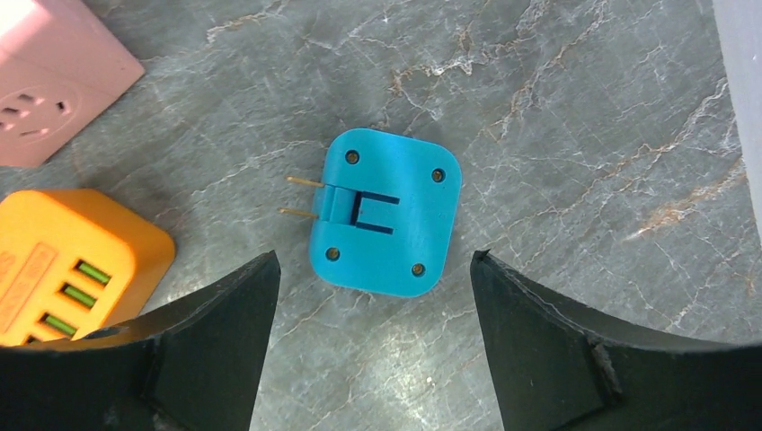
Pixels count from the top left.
> If you read the image row by row starting at the top edge, which of the pink triangular socket block seen at <70, 69> or the orange socket strip comes up first?
the pink triangular socket block
> If rows were numbered upward starting from the bottom edge, which of the orange socket strip or the pink triangular socket block seen at <70, 69> would be in a higher-numbered row?
the pink triangular socket block
> To reach the pink triangular socket block seen at <70, 69> from the image centre, should the gripper move away from or towards the image's right edge?
away from
